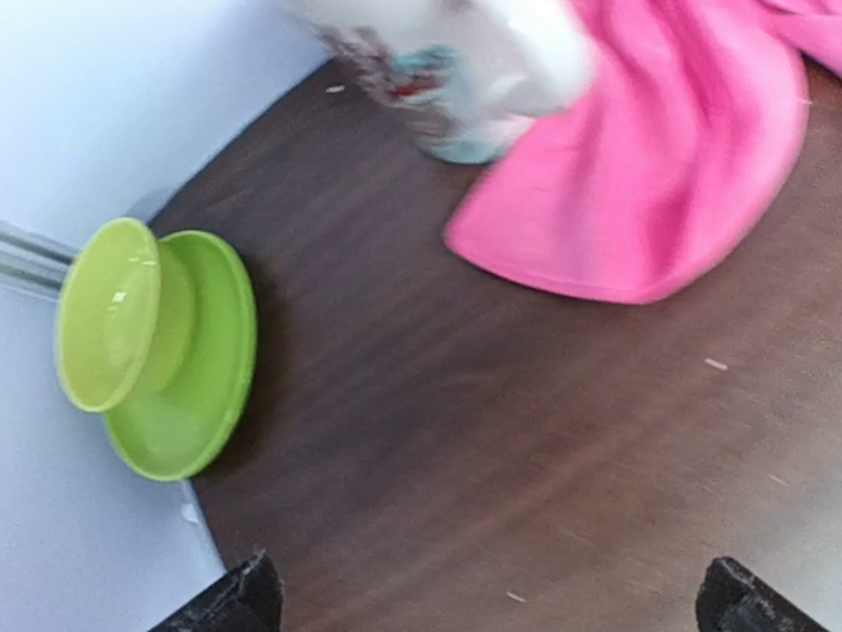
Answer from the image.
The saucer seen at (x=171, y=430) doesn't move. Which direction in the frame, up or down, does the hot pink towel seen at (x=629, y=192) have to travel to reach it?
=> down
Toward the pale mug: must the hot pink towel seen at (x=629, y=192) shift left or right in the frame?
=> left
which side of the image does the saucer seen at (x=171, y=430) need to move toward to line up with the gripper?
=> right
